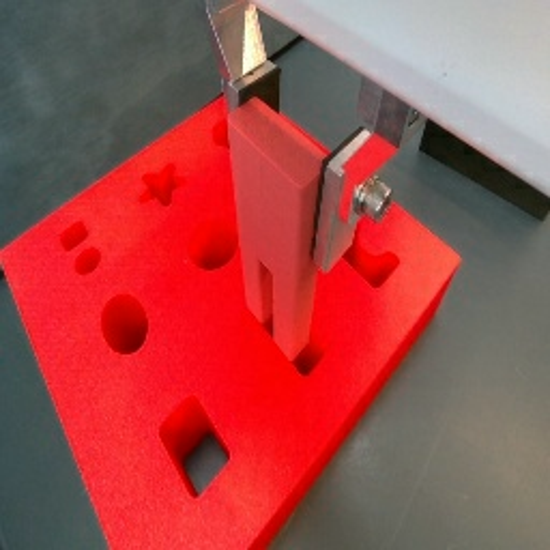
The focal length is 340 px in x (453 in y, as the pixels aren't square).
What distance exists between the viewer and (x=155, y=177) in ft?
0.897

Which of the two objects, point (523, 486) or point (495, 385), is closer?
point (523, 486)

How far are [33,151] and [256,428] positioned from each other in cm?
28.5

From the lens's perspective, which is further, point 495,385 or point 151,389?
point 495,385

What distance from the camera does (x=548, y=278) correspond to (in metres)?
0.265

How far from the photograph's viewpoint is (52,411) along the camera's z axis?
23.6cm

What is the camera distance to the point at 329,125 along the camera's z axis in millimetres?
369

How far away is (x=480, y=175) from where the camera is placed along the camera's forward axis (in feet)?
1.022

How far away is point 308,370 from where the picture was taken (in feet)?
0.710

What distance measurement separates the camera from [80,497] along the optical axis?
8.24 inches

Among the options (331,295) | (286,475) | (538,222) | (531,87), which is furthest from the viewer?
(538,222)

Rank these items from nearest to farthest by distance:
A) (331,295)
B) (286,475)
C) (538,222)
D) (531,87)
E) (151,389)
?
(531,87)
(286,475)
(151,389)
(331,295)
(538,222)

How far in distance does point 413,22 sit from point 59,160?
33.8 cm

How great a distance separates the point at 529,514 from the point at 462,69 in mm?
218

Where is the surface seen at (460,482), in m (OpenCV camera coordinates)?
(0.117, 0.094, 0.202)

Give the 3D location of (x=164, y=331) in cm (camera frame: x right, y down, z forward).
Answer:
(-6.3, 2.5, 20.4)

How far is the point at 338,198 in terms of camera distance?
0.107 m

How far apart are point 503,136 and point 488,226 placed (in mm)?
274

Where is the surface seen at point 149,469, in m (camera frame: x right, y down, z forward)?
(-0.060, 0.072, 0.168)

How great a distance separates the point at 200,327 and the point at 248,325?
0.029 metres

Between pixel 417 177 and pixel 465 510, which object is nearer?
pixel 465 510

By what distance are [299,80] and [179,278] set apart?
28.2cm

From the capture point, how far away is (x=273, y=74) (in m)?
0.132
